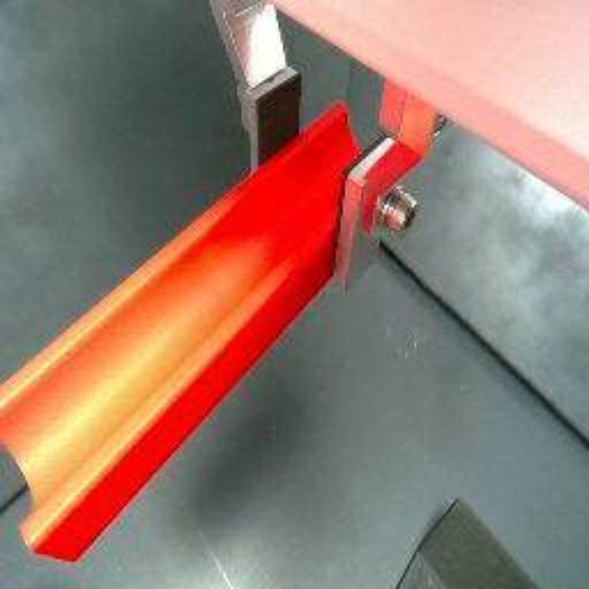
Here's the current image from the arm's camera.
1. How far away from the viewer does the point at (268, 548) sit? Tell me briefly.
The point at (268, 548) sits 0.243 metres from the camera.
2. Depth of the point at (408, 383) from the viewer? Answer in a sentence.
The distance from the camera to the point at (408, 383) is 0.303 metres.
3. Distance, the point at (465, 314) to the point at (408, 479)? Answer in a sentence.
Between the point at (465, 314) and the point at (408, 479), the distance is 0.127 metres.
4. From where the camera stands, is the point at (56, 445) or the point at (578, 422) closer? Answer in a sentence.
Comparing the point at (56, 445) and the point at (578, 422), the smaller distance from the camera belongs to the point at (56, 445).
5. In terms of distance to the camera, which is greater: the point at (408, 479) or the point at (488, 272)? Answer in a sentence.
Of the point at (408, 479) and the point at (488, 272), the one farther from the camera is the point at (488, 272).
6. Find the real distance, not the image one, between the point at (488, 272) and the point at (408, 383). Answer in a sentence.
distance from the point at (488, 272) to the point at (408, 383) is roughly 0.103 metres
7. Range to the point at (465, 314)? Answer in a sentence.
Along the camera's viewing axis, the point at (465, 314) is 0.322 metres out.
